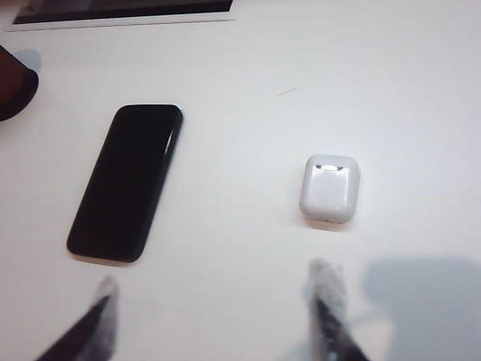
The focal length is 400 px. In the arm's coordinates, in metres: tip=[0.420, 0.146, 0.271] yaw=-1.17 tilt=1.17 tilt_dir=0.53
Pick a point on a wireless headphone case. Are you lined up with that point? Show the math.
Wireless headphone case: at (329, 188)
Spot straight below the gripper: below the image
Gap right in the image ≈ 0.009 m
Gap up in the image ≈ 0.134 m
Image right, in the arm's axes = (cos(yaw), sin(yaw)) = (cos(-1.17), sin(-1.17)) = (0.390, -0.921)
Image up, in the arm's axes = (-sin(yaw), cos(yaw)) = (0.921, 0.390)
Move = gap right × image right + gap up × image up = 0.009 × (0.390, -0.921) + 0.134 × (0.921, 0.390) = (0.127, 0.044) m
Goal = tip + move = (0.420, 0.146) + (0.127, 0.044) = (0.547, 0.190) m
Length of the move = √(0.127² + 0.044²) = 0.134 m
Lined up (within 0.02 m)? 0.134 ≥ 0.02, so no
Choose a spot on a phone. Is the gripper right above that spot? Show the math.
Phone: at (126, 181)
Spot straight below the gripper: below the image
Gap right in the image ≈ -0.186 m
Gap up in the image ≈ 0.170 m
Image right, in the arm's axes = (cos(yaw), sin(yaw)) = (cos(-1.17), sin(-1.17)) = (0.390, -0.921)
Image up, in the arm's axes = (-sin(yaw), cos(yaw)) = (0.921, 0.390)
Move = gap right × image right + gap up × image up = -0.186 × (0.390, -0.921) + 0.170 × (0.921, 0.390) = (0.084, 0.238) m
Goal = tip + move = (0.420, 0.146) + (0.084, 0.238) = (0.504, 0.384) m
Length of the move = √(0.084² + 0.238²) = 0.252 m
Lined up (within 0.02 m)? 0.252 ≥ 0.02, so no
